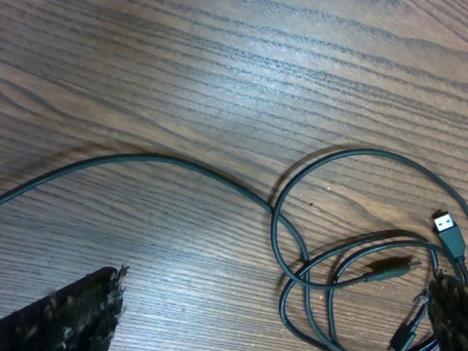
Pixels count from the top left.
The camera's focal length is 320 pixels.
**For alignment with the small connector located at (x=448, y=232), what lateral step should the arm take in m? Round it. Answer in JSON. Positive means left.**
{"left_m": -0.13}

**I need the approach-axis distance from the fingertips to the small connector located at (x=448, y=232). In m, please. Round it. Answer in JSON.**
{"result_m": 0.13}

